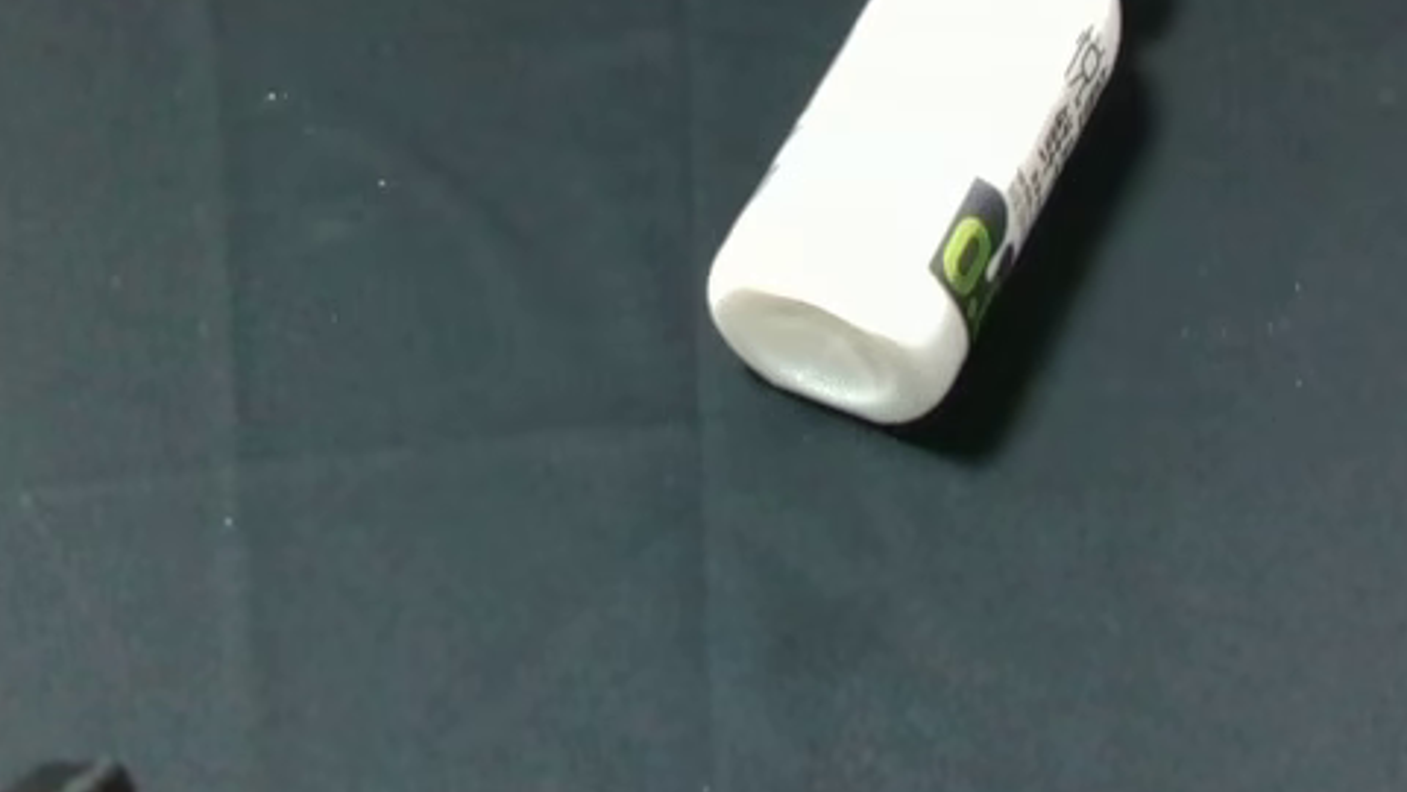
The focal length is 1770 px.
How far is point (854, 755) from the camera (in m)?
0.364
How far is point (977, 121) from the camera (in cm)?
37.9
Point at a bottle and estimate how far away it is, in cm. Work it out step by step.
Position in the image: (872, 250)
Edges: (835, 56), (1057, 169)
Apparent size = sqrt((1057 - 835)^2 + (169 - 56)^2) = 249 px
True size: about 5.6 cm
Distance = focal length * true size / apparent size = 1770 * 5.6 / 249 = 39.8 cm
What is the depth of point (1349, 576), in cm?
38.0
